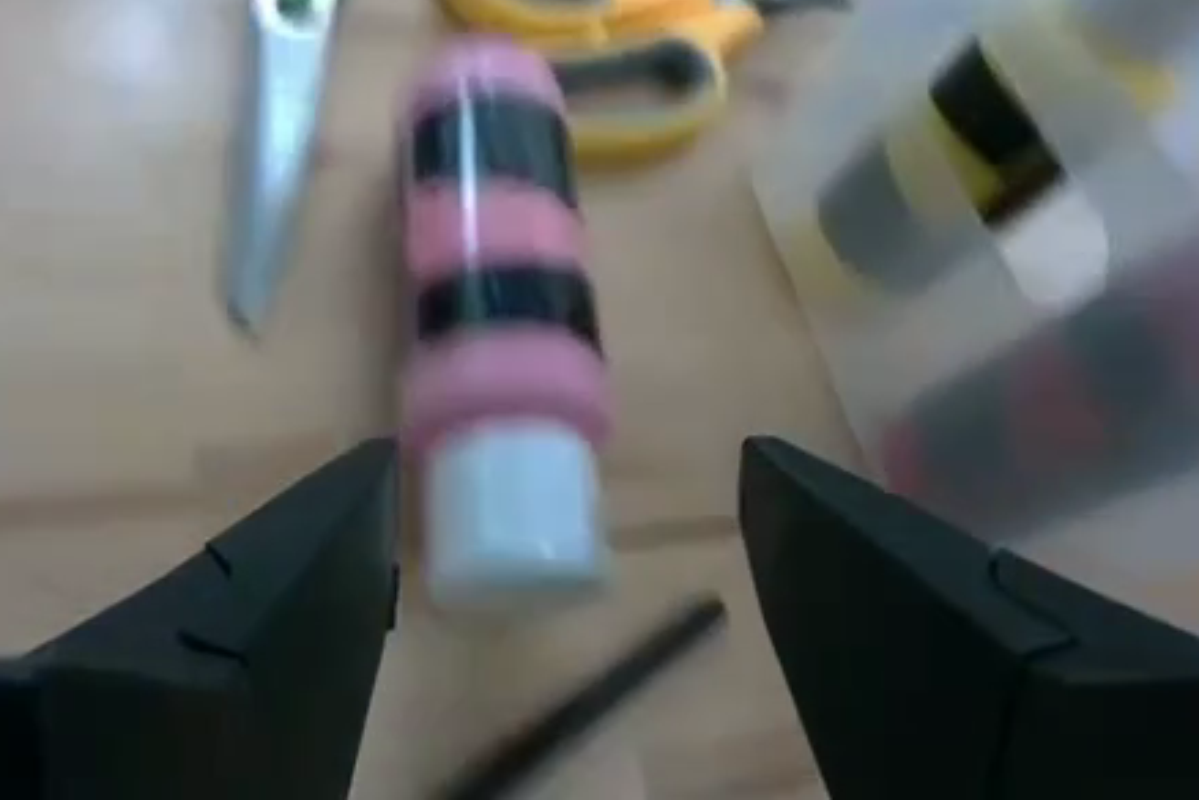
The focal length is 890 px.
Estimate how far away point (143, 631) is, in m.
0.061
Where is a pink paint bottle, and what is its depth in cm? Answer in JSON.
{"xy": [505, 404], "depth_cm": 12.4}
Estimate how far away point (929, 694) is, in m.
0.069
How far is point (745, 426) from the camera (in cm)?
18.6
